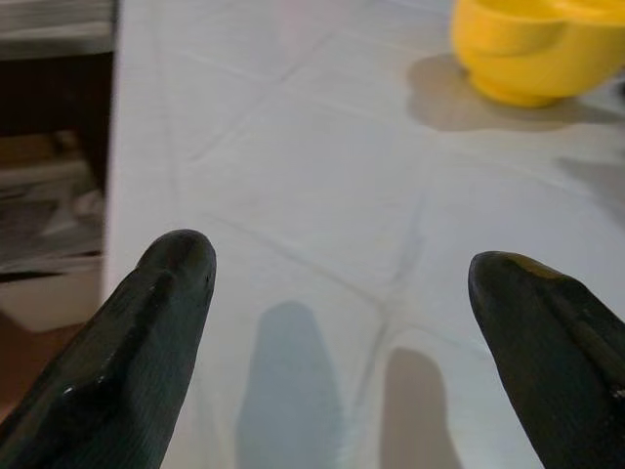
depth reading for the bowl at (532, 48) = 19.6cm
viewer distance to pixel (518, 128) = 22.4cm
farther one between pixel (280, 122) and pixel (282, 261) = pixel (280, 122)
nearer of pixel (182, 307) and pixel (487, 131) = pixel (182, 307)
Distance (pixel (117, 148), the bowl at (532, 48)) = 20.9cm
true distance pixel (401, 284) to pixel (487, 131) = 12.3cm
